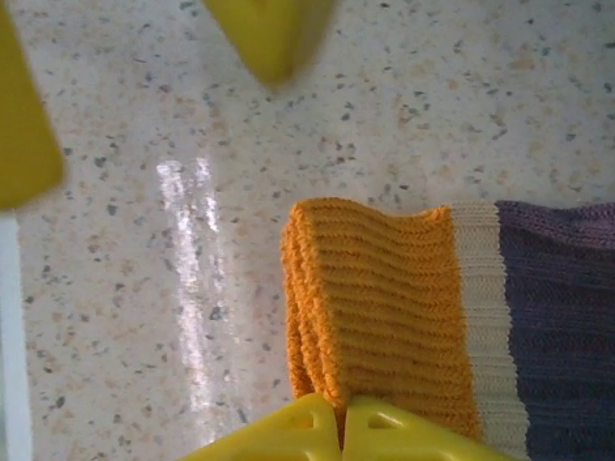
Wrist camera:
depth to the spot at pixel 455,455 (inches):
2.7
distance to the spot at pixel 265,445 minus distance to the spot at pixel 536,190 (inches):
-2.3
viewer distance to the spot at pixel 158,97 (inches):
6.5
